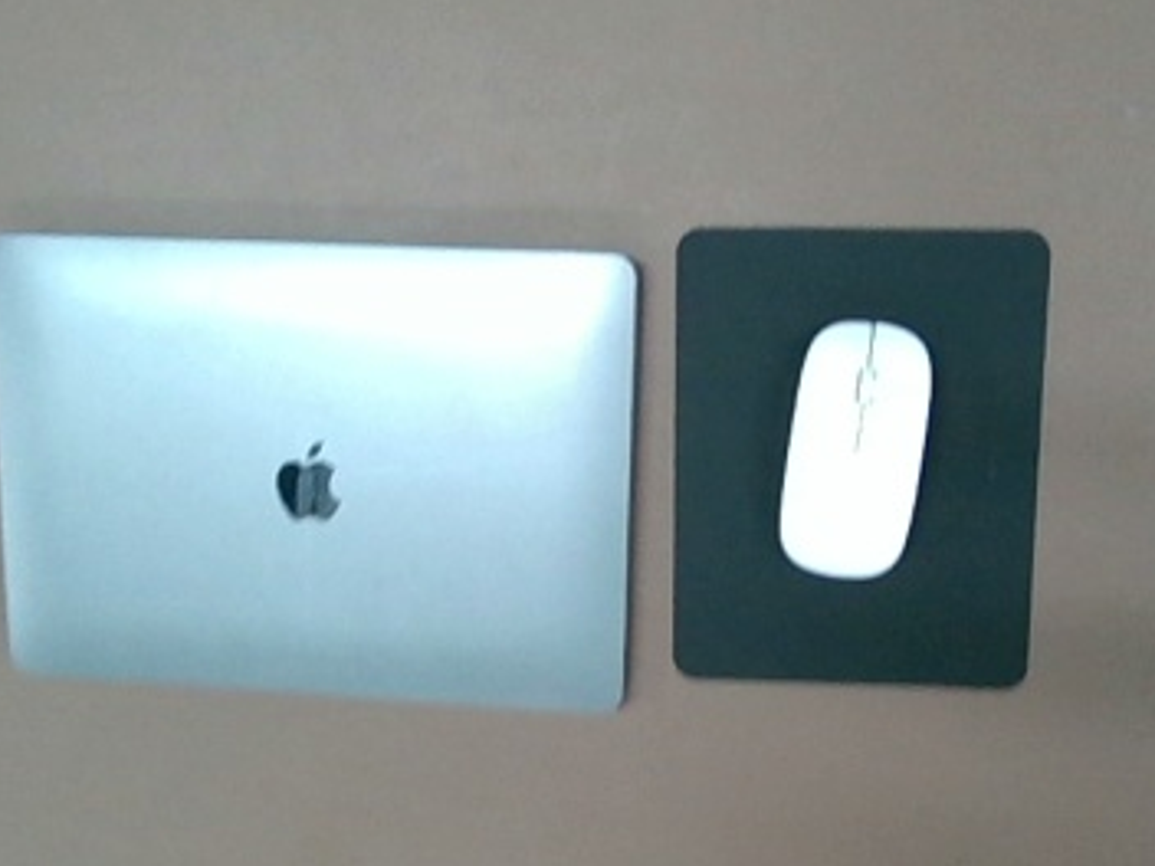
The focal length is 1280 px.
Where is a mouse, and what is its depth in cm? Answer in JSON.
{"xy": [858, 451], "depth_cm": 55.8}
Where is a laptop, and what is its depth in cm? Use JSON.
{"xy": [313, 470], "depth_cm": 59.2}
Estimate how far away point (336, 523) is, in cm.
59.6
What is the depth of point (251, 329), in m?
0.584
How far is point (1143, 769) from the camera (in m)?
0.591
